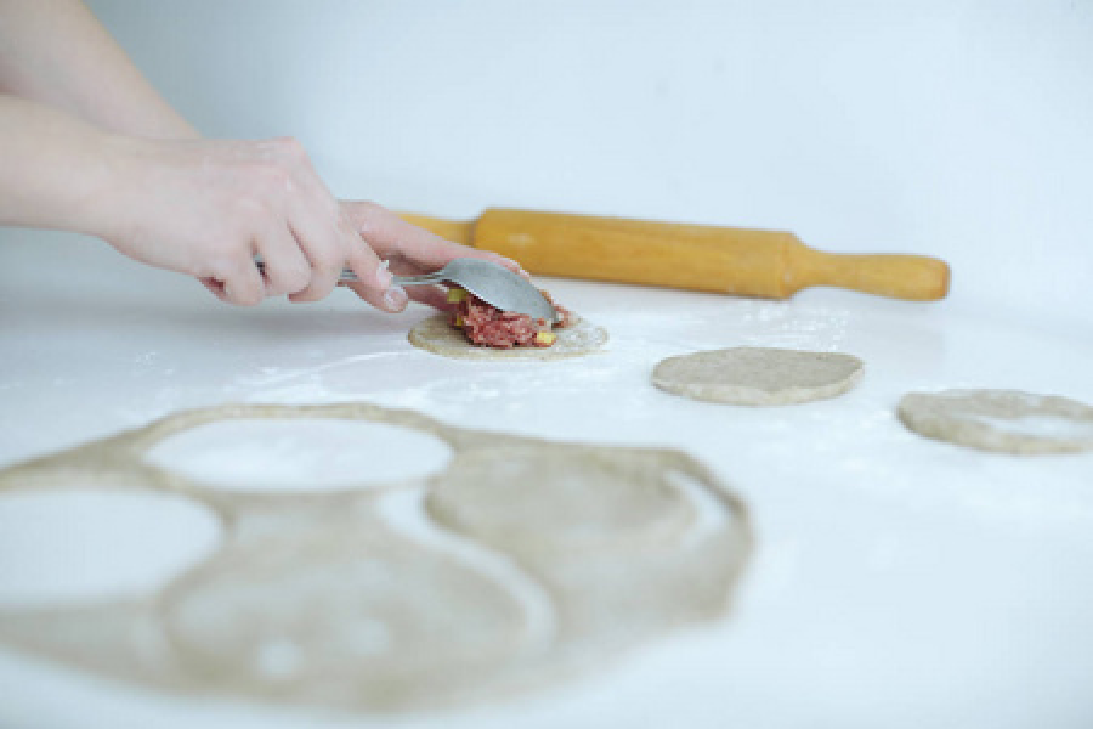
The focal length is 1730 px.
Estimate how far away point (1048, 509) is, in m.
0.750
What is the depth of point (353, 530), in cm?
70.2
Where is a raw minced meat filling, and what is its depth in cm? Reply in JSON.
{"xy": [503, 324], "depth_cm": 95.9}
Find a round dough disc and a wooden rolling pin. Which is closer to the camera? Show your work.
Round dough disc: at (759, 375), depth ≈ 89.6 cm
Wooden rolling pin: at (686, 253), depth ≈ 113.8 cm
Comparison: 89.6 < 113.8
Closer to the camera: round dough disc
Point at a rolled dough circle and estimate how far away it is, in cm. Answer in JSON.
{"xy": [559, 501], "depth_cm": 72.7}
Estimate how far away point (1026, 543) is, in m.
0.720
